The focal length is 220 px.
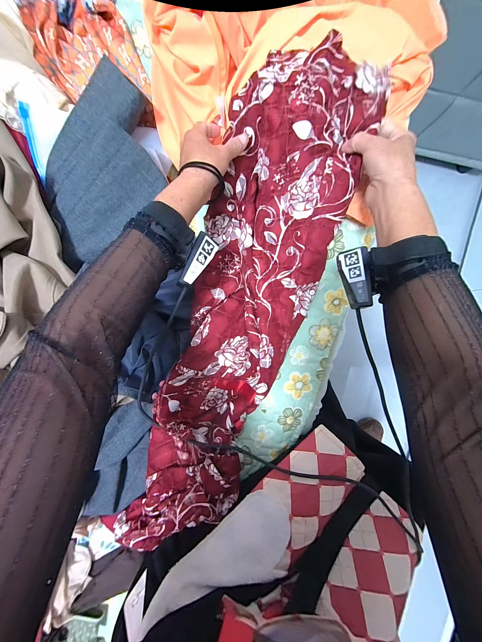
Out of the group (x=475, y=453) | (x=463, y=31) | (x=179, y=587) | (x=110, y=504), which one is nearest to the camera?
(x=475, y=453)

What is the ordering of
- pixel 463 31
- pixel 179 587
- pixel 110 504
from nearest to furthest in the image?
pixel 179 587, pixel 110 504, pixel 463 31

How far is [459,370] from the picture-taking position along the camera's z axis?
0.179 meters

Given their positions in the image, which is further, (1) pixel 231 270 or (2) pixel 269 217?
(1) pixel 231 270

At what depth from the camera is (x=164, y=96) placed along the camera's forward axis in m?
0.330

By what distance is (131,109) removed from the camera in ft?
0.979

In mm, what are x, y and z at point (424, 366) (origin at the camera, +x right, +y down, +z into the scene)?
(161, 40, 197)

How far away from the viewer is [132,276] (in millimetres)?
194

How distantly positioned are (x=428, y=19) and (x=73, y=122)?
0.575 metres

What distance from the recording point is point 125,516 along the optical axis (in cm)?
35.6

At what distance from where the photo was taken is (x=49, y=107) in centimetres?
31.2

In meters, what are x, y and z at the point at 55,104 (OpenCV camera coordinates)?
(-0.275, -0.321, 0.315)

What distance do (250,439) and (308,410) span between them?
0.117 meters

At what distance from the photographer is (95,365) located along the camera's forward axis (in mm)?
169

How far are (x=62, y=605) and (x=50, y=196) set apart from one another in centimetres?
64.5

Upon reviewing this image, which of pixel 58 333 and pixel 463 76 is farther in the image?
pixel 463 76

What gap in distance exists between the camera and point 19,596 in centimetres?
9.7

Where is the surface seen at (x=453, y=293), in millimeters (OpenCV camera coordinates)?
(186, -24, 196)

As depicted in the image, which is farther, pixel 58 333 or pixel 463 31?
pixel 463 31

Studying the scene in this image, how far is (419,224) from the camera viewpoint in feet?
0.738

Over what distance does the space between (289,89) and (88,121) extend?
282 millimetres

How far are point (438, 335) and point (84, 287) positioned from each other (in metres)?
0.297

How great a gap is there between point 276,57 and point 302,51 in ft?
0.113
